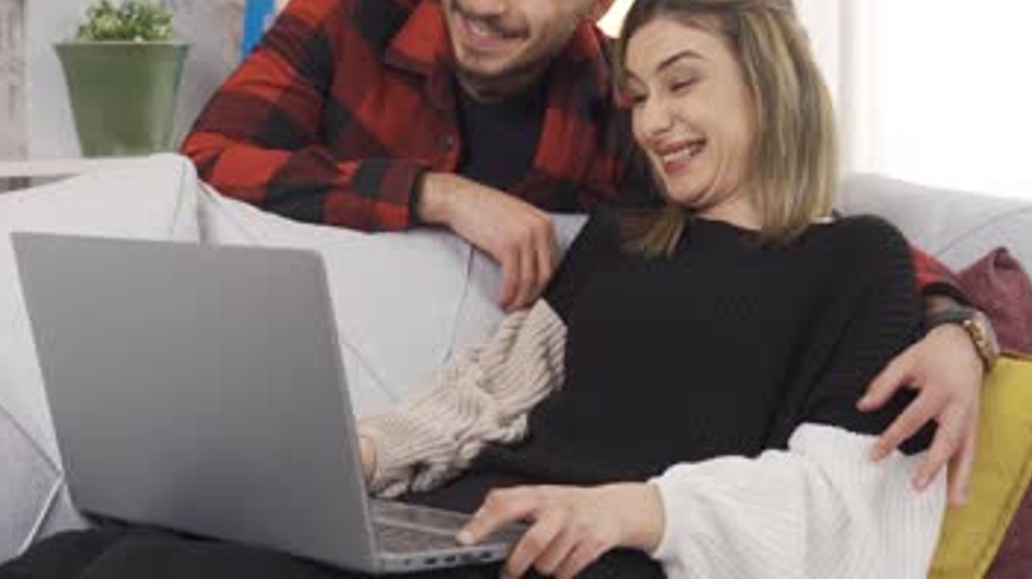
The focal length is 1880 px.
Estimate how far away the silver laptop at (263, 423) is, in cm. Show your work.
Opposite edges: (71, 499), (519, 528)
True span ~ 34.8 cm
Apparent span = sqrt((519 - 71)**2 + (528 - 499)**2) = 449 px
Depth = focal length * true span / apparent span = 1880 * 34.8 / 449 = 145.7 cm
